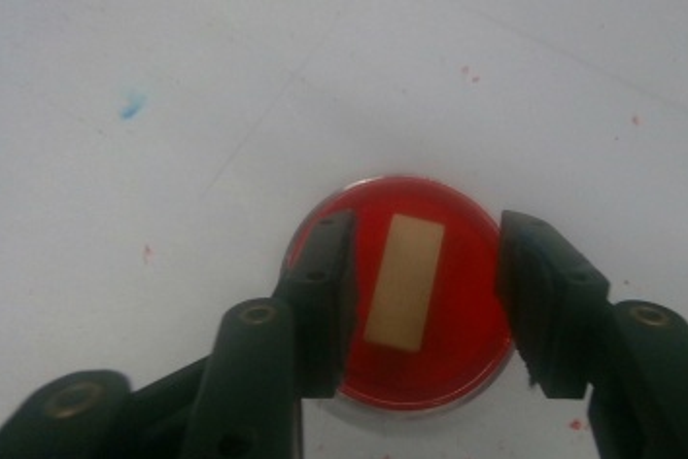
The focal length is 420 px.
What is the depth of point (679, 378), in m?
0.06
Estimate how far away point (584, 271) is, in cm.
7.7
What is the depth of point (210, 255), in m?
0.15
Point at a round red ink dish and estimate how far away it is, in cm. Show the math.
Position in the image: (399, 380)
Edge pixels: (372, 179), (452, 400)
Size in the image = sqrt((452 - 372)^2 + (400 - 179)^2) = 235 px
Physical size: about 7.5 cm
Distance = focal length * physical size / size in the image = 420 * 7.5 / 235 = 13.4 cm
